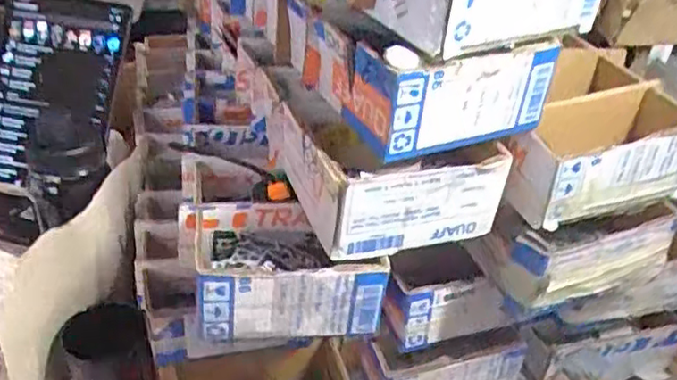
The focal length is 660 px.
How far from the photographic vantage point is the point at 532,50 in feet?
1.624

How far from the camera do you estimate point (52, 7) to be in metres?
0.863

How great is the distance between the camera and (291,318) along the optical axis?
53.4 centimetres

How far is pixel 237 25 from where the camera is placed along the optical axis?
27.89 inches

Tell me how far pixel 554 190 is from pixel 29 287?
0.524m

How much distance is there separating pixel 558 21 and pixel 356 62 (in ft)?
0.507

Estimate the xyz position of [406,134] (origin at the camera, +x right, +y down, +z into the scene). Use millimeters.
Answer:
(50, -41, 484)

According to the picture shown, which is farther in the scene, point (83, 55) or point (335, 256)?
point (83, 55)

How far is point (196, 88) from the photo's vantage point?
2.523ft

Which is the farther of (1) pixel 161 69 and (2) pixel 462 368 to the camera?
(1) pixel 161 69

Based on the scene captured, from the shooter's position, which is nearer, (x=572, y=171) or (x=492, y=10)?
(x=492, y=10)

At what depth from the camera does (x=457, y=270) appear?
706 millimetres

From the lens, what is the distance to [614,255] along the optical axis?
0.582m

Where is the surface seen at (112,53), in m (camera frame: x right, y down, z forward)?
(-0.268, -0.162, 0.787)

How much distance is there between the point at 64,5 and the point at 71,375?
477mm

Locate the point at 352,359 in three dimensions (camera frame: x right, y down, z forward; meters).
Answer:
(0.015, 0.181, 0.706)

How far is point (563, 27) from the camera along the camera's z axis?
50.0cm

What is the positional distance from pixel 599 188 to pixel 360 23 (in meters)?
0.246

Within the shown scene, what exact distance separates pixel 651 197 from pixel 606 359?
20.7cm

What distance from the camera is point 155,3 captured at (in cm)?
138.3

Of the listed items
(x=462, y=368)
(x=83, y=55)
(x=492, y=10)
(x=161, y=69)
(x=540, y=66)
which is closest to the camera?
(x=492, y=10)

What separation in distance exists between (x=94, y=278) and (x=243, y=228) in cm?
18.0

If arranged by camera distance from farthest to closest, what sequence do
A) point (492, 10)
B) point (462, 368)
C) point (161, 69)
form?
point (161, 69), point (462, 368), point (492, 10)
